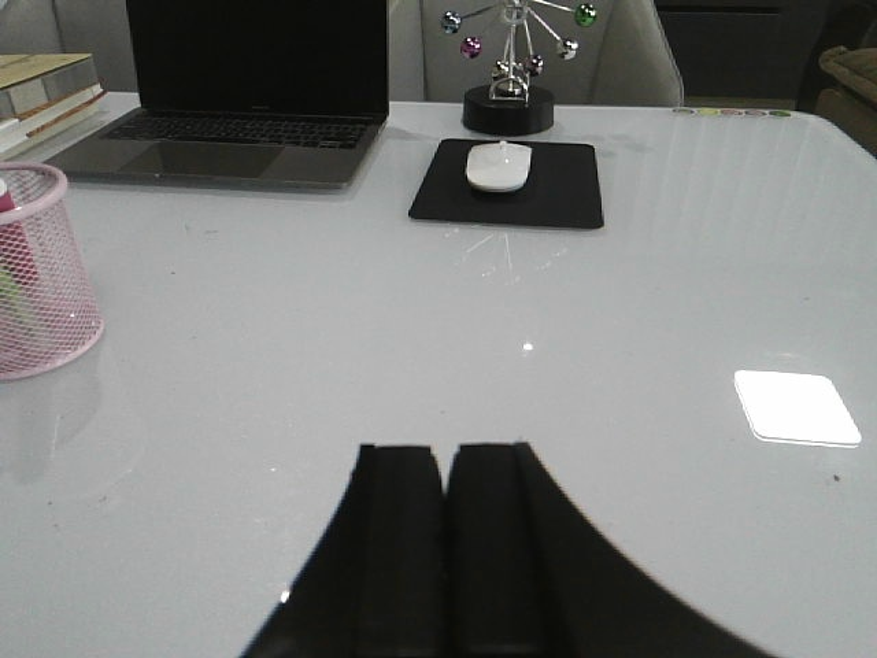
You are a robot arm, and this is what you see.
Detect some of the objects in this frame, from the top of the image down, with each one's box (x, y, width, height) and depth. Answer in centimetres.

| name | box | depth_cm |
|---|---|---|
| laptop | [49, 0, 340, 188] | 79.4 |
| ornament stand with colorful balls | [441, 0, 156, 136] | 74.8 |
| gray chair | [391, 0, 293, 107] | 92.1 |
| brown cushion | [819, 47, 58, 57] | 139.8 |
| book | [0, 53, 100, 66] | 70.0 |
| book | [0, 84, 106, 76] | 72.5 |
| brown cushion | [815, 89, 62, 66] | 141.9 |
| black mouse pad | [408, 140, 196, 89] | 61.6 |
| white computer mouse | [466, 141, 66, 51] | 61.2 |
| pink mesh basket | [0, 163, 104, 217] | 38.7 |
| white square sticky note | [734, 370, 128, 77] | 36.8 |

